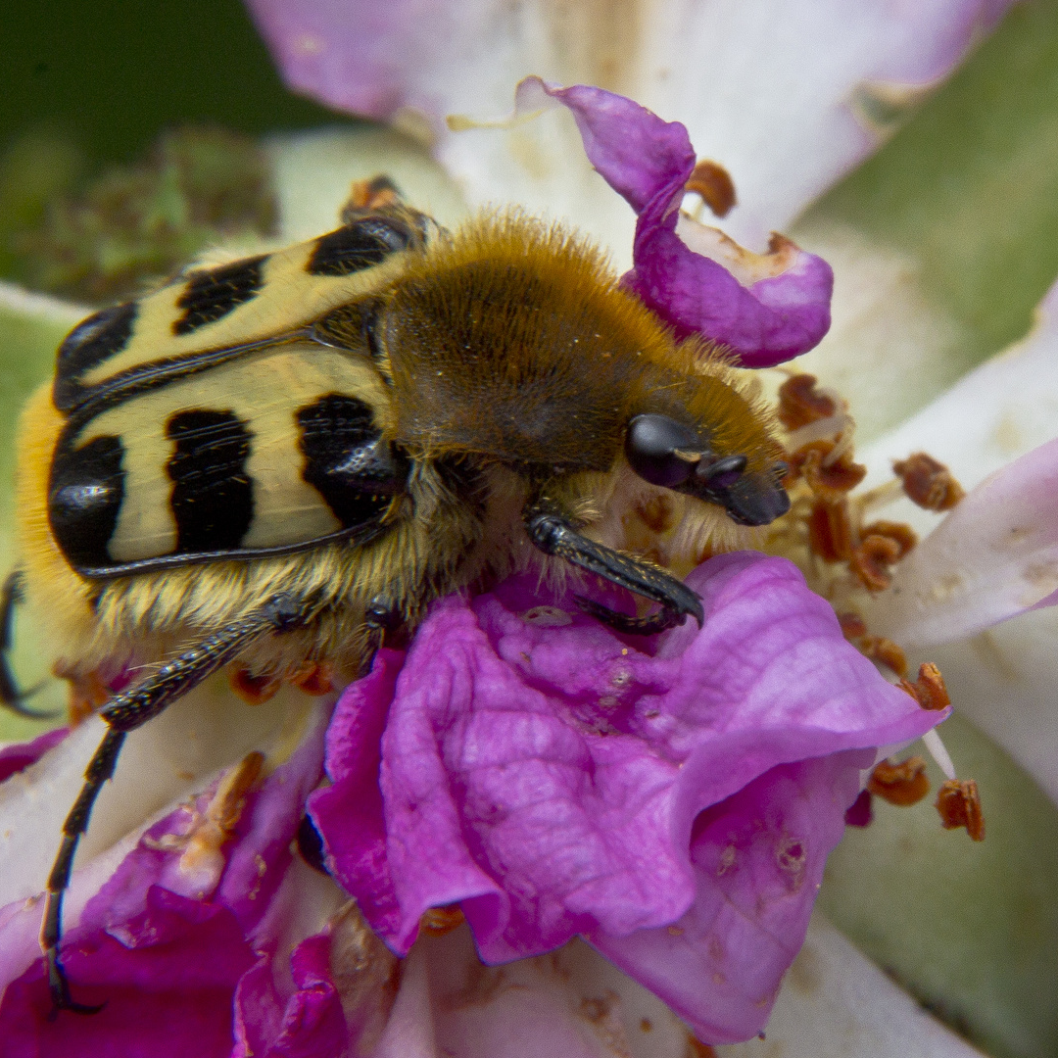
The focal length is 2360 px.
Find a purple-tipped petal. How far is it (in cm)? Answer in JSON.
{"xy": [619, 783], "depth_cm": 3.7}
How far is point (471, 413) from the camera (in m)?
0.037
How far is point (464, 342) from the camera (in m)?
0.037
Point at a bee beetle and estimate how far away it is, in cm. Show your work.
Position in the image: (353, 457)
Opposite edges: (9, 583), (723, 352)
Size in the image = sqrt((723 - 9)^2 + (583 - 352)^2) = 750 px
Real size: about 1.2 cm
Distance = focal length * real size / size in the image = 2360 * 1.2 / 750 = 3.8 cm
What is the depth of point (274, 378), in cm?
3.8
